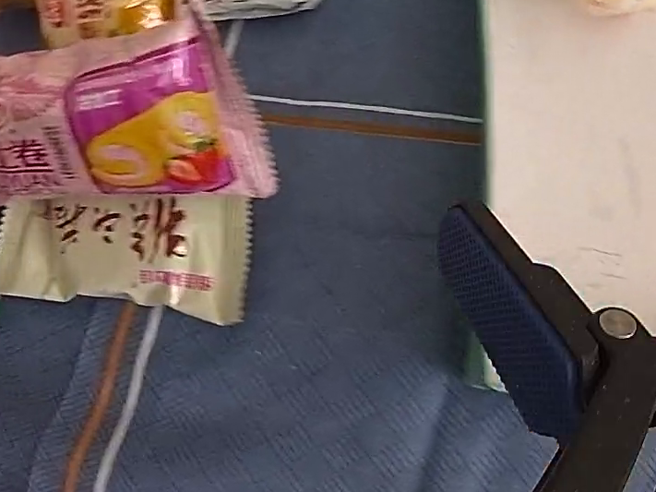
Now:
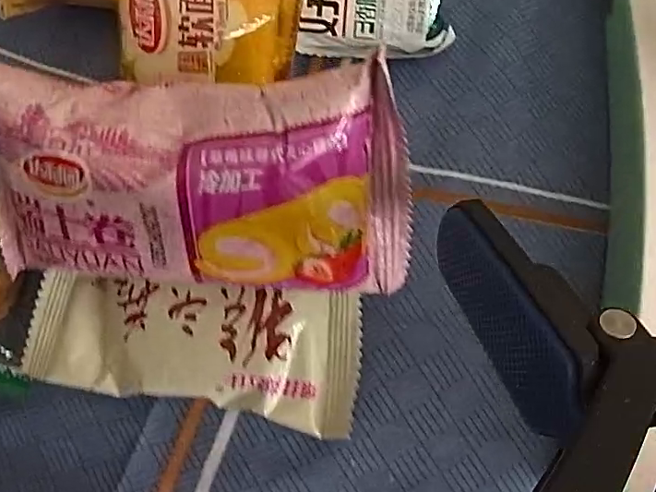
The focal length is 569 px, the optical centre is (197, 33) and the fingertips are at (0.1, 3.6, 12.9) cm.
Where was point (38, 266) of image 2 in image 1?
out of view
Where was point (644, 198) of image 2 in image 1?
[493, 107]
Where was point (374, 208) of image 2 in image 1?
[225, 121]
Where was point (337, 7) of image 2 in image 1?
out of view
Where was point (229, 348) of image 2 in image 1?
[138, 250]
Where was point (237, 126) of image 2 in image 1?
[104, 61]
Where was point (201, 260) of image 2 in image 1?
[95, 168]
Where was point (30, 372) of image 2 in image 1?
out of view
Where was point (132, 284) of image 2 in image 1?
[66, 209]
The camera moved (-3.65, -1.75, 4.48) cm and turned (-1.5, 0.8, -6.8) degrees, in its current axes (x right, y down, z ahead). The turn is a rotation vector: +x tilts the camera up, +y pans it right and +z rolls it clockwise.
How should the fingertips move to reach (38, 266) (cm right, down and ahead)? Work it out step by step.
Match in image 1: out of view, so can't triangulate
Estimated depth: about 14.1 cm
Right of the camera: about -4.3 cm
Down from the camera: about 6.3 cm
From the fingertips = (right, down, depth) - fingertips = (-4.3, 6.3, 14.1) - (0.1, 3.6, 12.9) = (-4.4, 2.7, 1.2) cm
Between the fingers? no
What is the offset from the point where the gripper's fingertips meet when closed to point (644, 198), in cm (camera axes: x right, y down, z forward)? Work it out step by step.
Match in image 1: (493, 107)
Lens distortion: too large to triangulate
Estimated depth: about 11.4 cm
Right of the camera: about 12.1 cm
Down from the camera: about 4.5 cm
From the fingertips = (right, down, depth) - fingertips = (12.1, 4.5, 11.4) - (0.1, 3.6, 12.9) = (12.0, 0.9, -1.5) cm
Between the fingers? no
